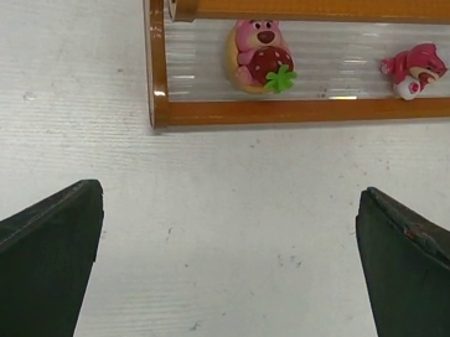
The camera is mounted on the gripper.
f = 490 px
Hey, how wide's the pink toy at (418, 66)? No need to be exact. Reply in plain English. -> I'd say 3cm.
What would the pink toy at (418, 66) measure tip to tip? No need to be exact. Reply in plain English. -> 5cm or so.
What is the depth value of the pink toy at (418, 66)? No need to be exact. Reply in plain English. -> Roughly 41cm from the viewpoint.
